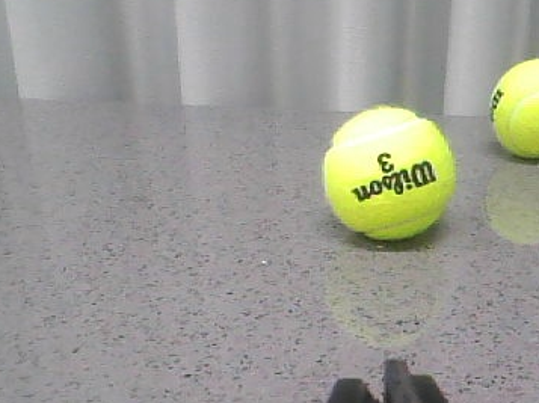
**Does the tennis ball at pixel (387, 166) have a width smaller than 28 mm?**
no

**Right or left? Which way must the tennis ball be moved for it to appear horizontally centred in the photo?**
left

